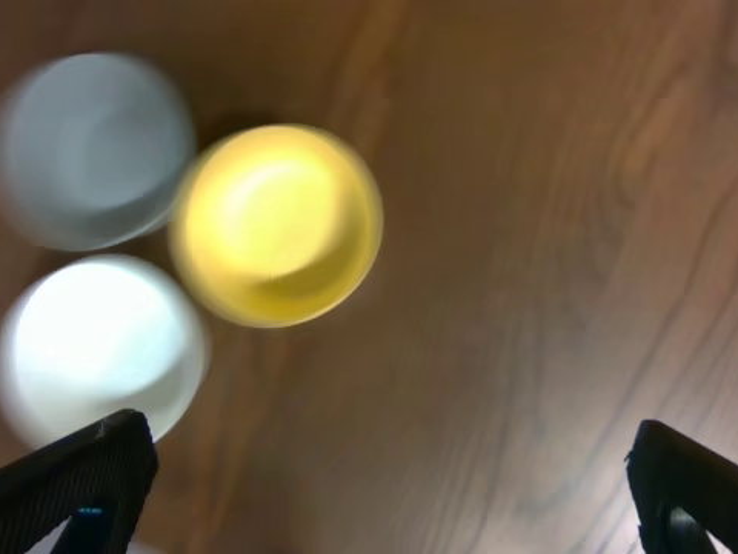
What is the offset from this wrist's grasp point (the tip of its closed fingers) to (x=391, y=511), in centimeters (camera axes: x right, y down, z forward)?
(1.2, 12.4, 24.1)

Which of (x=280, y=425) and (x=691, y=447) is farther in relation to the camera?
(x=280, y=425)

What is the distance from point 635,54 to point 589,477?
28.8cm

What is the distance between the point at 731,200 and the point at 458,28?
218 millimetres

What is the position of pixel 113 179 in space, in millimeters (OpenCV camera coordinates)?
(-180, -69, 356)

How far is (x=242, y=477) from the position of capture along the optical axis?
1.127ft

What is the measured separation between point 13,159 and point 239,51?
0.557 feet

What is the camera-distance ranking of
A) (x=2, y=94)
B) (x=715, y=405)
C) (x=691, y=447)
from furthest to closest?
(x=2, y=94) > (x=715, y=405) > (x=691, y=447)

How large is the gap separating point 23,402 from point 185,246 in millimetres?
142

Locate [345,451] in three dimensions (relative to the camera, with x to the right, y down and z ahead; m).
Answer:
(-0.016, 0.118, 0.339)

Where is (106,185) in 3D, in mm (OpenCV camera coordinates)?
(-185, -65, 356)

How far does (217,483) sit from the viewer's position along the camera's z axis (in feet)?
1.130

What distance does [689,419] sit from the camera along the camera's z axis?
0.323 m

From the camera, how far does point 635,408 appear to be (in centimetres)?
32.5

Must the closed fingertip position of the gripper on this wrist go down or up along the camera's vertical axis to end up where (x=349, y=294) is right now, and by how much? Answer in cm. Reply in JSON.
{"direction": "up", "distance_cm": 2.3}

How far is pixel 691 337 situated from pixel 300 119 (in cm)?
30.3

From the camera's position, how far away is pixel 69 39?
0.362m

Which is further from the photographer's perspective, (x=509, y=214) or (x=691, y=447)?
(x=509, y=214)

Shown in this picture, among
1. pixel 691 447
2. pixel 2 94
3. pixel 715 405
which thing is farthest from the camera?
pixel 2 94

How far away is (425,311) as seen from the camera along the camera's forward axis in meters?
0.337

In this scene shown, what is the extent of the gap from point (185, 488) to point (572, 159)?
0.348 metres

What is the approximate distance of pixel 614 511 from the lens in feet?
1.066

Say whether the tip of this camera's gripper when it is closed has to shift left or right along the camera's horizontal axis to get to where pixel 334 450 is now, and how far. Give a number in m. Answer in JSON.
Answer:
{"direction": "left", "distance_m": 0.026}

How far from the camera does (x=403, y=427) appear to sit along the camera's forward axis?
1.104 ft

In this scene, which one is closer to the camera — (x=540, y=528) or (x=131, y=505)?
(x=131, y=505)

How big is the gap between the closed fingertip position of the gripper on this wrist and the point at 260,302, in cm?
25.1

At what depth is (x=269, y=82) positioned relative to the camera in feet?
1.150
